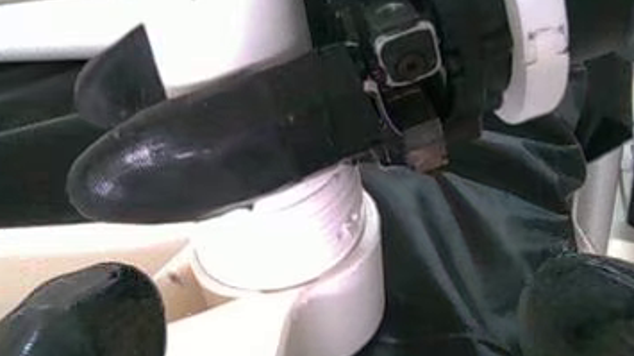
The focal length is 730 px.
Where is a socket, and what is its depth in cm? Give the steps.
Pixel: (288, 249)
Opposite edges: (200, 278), (365, 206)
Apparent span = sqrt((365 - 200)^2 + (278 - 206)^2) = 180 px
Physical span: about 5.8 cm
Distance from the camera = focal length * physical span / apparent span = 730 * 5.8 / 180 = 23.5 cm
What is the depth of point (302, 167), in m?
0.161
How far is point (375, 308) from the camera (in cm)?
24.5
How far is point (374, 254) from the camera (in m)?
0.231
